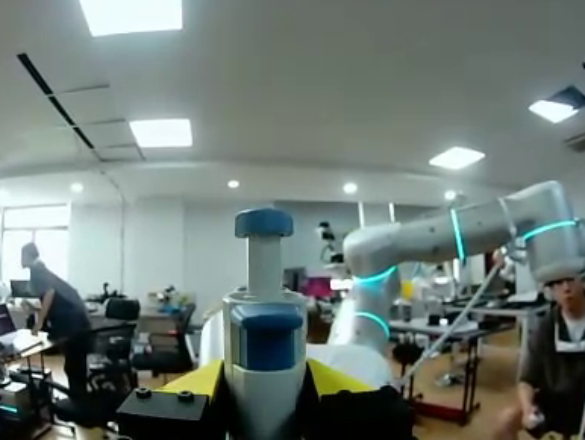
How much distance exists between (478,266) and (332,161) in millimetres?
4022

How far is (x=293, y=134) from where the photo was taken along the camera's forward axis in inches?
133.43

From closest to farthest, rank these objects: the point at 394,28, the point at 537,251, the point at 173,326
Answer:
the point at 537,251 < the point at 394,28 < the point at 173,326

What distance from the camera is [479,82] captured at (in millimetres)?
2266

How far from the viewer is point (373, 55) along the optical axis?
2.075 meters

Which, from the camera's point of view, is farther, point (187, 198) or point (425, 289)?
point (187, 198)

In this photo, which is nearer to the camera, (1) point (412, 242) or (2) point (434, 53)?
(1) point (412, 242)

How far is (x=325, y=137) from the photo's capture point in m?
3.511

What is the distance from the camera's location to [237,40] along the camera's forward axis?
1857 mm

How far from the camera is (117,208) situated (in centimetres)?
481.4

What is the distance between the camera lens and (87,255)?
450.4 cm

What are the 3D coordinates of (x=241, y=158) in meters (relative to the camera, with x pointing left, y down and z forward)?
(0.625, -0.773, 3.950)

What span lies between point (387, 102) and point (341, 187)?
8.004 ft

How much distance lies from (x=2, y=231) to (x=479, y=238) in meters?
6.688

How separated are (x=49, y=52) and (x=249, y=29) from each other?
4.463 ft

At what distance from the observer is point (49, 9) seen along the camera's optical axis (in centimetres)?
113.1

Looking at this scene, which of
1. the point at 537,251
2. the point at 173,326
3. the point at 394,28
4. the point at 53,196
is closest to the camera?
the point at 537,251

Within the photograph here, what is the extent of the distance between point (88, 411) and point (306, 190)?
448.4 centimetres

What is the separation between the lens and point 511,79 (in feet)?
6.957

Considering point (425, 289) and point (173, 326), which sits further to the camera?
point (425, 289)

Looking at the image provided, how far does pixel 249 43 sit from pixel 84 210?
4.344 m

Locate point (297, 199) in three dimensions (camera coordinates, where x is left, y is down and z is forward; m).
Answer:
(-0.094, -0.350, 5.519)

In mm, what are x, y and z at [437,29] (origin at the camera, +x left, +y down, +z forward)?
(-989, -1275, 1722)
